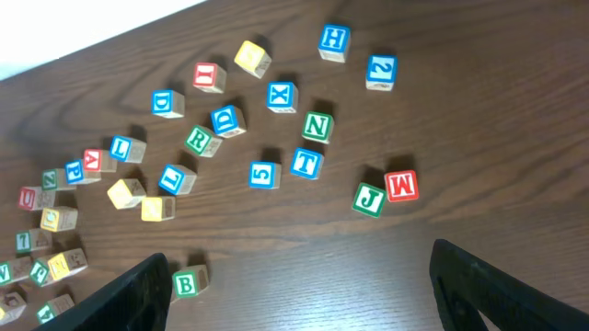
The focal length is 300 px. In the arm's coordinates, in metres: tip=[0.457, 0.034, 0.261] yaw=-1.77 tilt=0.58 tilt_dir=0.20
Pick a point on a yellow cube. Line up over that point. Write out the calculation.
Yellow cube: at (252, 59)
Going straight down, the gripper lands at: (348, 215)
Gap right in the image ≈ -0.109 m
Gap up in the image ≈ 0.187 m
Image right, in the arm's axes = (cos(yaw), sin(yaw)) = (cos(-1.77), sin(-1.77)) = (-0.198, -0.980)
Image up, in the arm's axes = (-sin(yaw), cos(yaw)) = (0.980, -0.198)
Move = gap right · image right + gap up · image up = -0.109 · (-0.198, -0.980) + 0.187 · (0.980, -0.198) = (0.205, 0.070) m
New position = tip + move = (0.457, 0.034) + (0.205, 0.070) = (0.662, 0.104) m
Length of the move = √(0.205² + 0.070²) = 0.217 m
Lined up to begin with (within 0.02 m)? 0.217 ≥ 0.02, so no
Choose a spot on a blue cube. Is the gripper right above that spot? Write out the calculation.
Blue cube: at (307, 159)
Going straight down, the gripper lands at: (348, 215)
Gap right in the image ≈ -0.041 m
Gap up in the image ≈ 0.064 m
Image right, in the arm's axes = (cos(yaw), sin(yaw)) = (cos(-1.77), sin(-1.77)) = (-0.198, -0.980)
Image up, in the arm's axes = (-sin(yaw), cos(yaw)) = (0.980, -0.198)
Move = gap right · image right + gap up · image up = -0.041 · (-0.198, -0.980) + 0.064 · (0.980, -0.198) = (0.071, 0.028) m
New position = tip + move = (0.457, 0.034) + (0.071, 0.028) = (0.528, 0.062) m
Length of the move = √(0.071² + 0.028²) = 0.076 m
Lined up (within 0.02 m)? 0.076 ≥ 0.02, so no
